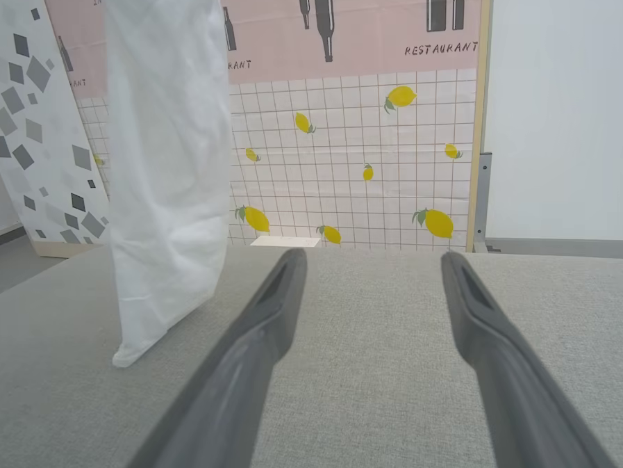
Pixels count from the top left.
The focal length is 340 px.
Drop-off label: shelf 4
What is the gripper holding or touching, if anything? Nothing visible between the fingers
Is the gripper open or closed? Open
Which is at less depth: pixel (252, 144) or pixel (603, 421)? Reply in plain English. Pixel (603, 421) is in front.
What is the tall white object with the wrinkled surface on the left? A white cloth or paper-like sheet
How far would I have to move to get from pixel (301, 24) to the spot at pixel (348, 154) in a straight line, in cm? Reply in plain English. Roughly 34.5 centimeters.
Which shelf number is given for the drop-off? The drop-off is shelf 4.
